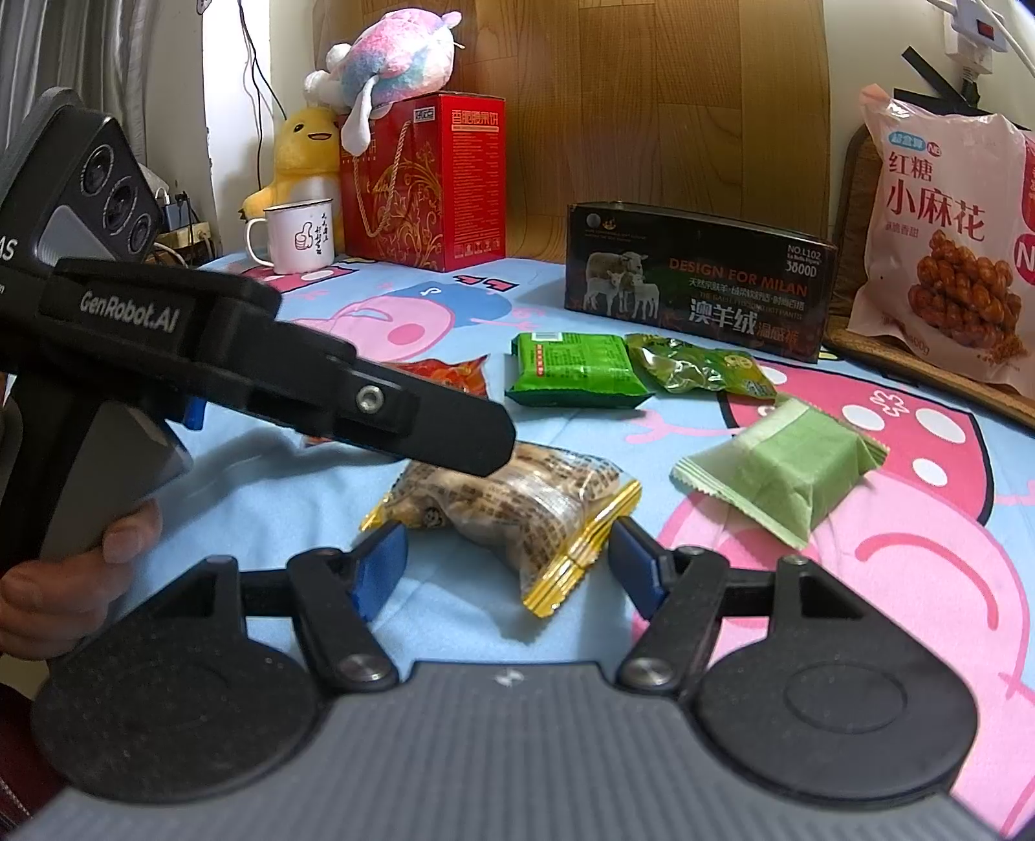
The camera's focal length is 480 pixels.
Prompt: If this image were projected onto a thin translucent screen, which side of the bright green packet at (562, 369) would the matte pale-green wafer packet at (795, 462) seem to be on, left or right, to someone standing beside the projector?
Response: right

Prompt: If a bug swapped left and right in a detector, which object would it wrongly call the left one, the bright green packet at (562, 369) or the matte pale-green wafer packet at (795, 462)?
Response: the matte pale-green wafer packet

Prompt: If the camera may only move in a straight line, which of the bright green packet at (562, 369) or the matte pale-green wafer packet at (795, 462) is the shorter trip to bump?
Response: the matte pale-green wafer packet

